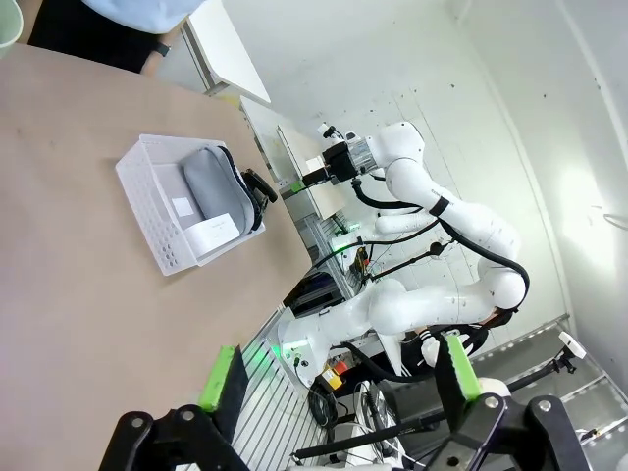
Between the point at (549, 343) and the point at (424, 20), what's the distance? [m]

3.50 m.

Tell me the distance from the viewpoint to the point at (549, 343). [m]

3.03 m.

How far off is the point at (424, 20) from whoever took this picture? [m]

2.87 m.

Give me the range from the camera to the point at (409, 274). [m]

3.40 m.

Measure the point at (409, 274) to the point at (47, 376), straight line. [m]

3.35 m.

